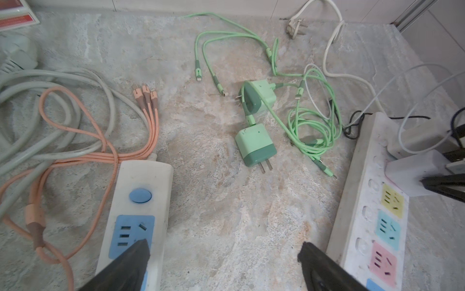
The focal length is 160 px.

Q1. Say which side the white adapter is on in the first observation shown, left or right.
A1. Left.

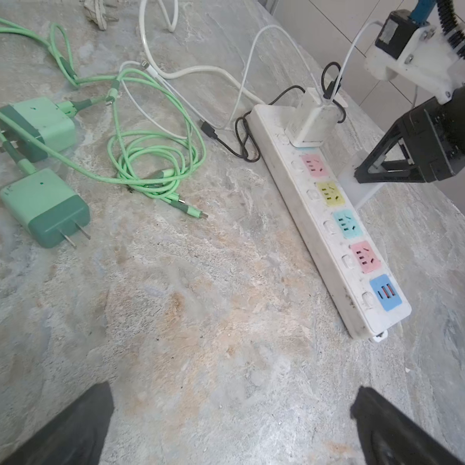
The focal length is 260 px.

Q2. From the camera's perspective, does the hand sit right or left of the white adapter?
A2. Left.

